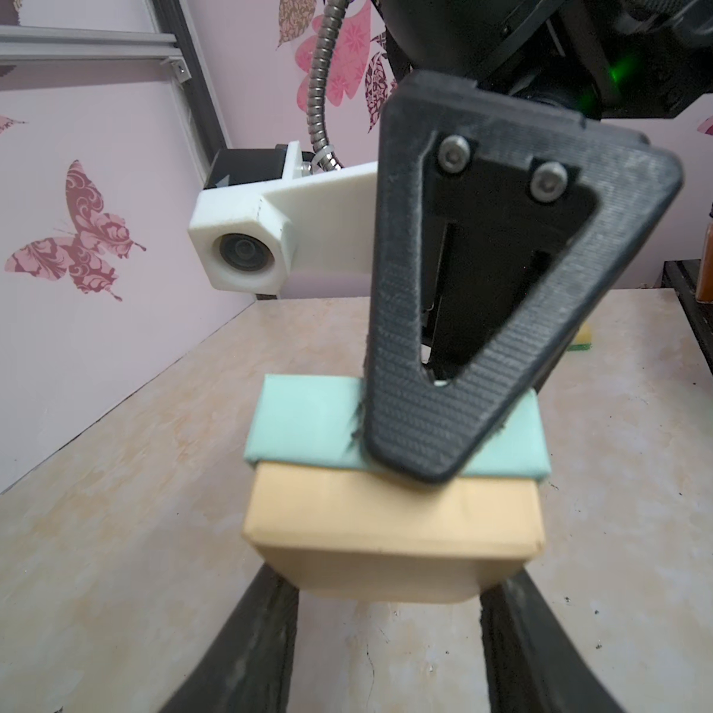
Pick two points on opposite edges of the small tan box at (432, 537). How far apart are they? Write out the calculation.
Physical size ≈ 4.7 cm
Opposite edges: (244, 526), (543, 545)
Size in the image = √((543 − 244)² + (545 − 526)²) = 300 px
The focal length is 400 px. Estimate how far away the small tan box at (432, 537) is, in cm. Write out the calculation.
Distance = focal length × physical size / size in the image = 400 × 4.7 / 300 = 6.3 cm
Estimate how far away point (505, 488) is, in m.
0.067
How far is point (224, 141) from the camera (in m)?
0.729
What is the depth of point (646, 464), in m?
0.317
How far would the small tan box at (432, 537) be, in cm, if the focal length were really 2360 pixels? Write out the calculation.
Distance = focal length × physical size / size in the image = 2360 × 4.7 / 300 = 37.0 cm
